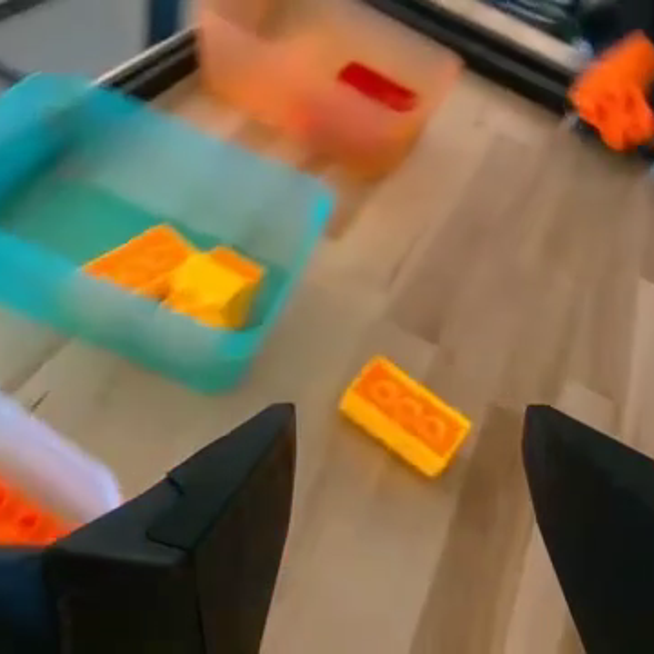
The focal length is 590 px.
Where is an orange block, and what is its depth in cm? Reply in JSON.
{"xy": [395, 409], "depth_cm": 31.9}
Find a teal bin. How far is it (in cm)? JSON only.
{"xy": [68, 169], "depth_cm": 37.6}
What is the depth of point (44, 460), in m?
0.232
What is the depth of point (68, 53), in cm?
191.0
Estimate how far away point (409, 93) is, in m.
0.516
